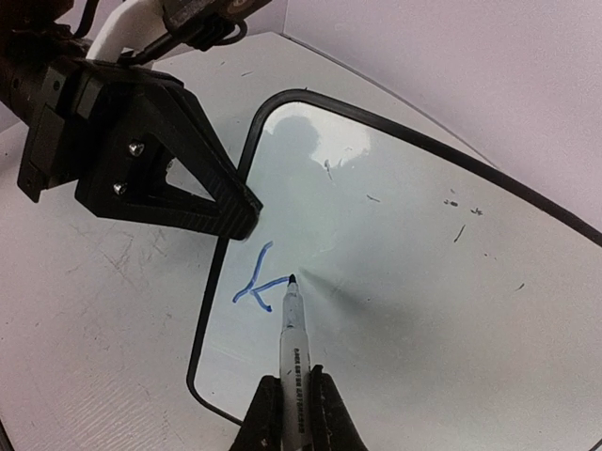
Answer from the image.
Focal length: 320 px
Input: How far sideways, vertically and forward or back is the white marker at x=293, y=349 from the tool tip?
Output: 0.1 inches to the left, then 0.4 inches up, then 0.3 inches forward
